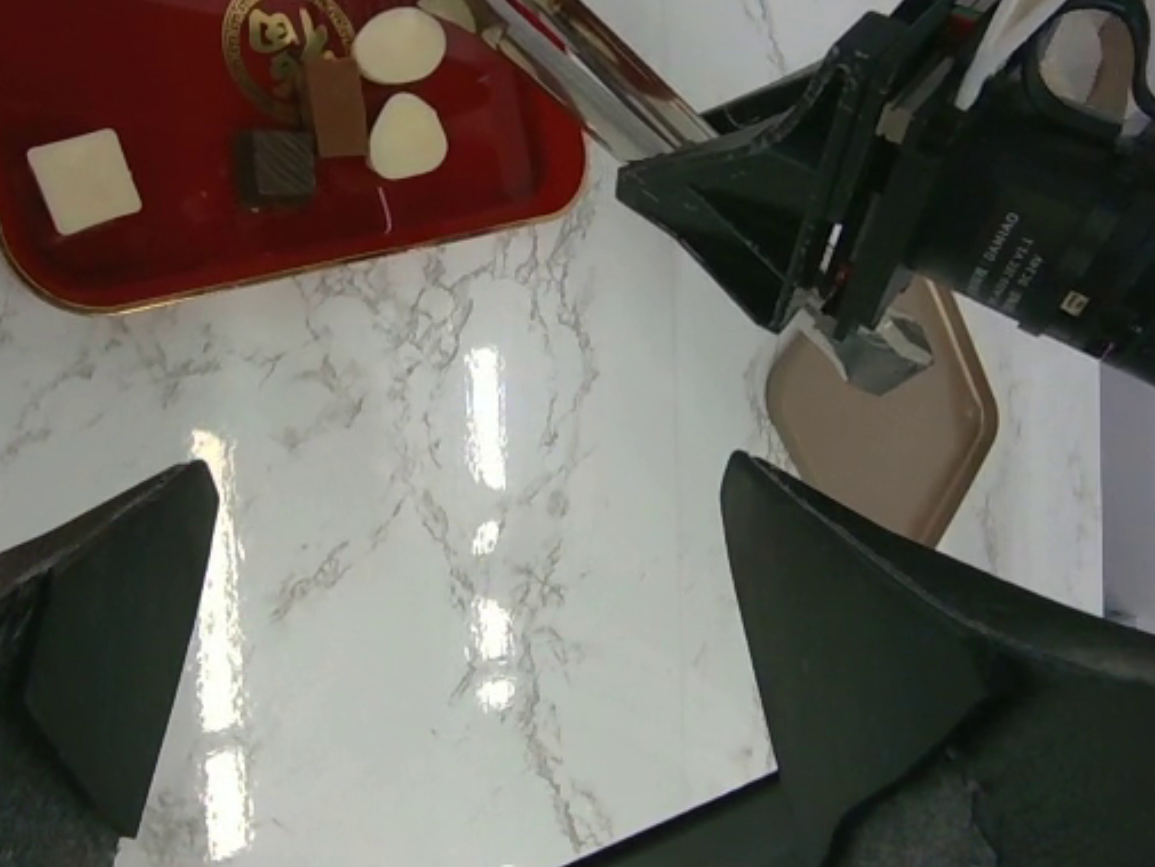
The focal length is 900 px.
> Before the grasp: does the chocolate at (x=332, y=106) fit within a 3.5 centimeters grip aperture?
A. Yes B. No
A
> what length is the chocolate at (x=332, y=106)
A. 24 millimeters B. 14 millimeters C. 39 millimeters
C
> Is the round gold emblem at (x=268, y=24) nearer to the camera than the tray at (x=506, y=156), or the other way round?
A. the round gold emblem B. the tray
A
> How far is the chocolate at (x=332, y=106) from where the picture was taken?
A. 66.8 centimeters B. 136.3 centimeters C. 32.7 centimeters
C
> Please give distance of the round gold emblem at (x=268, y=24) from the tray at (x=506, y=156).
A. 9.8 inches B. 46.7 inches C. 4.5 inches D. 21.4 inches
C
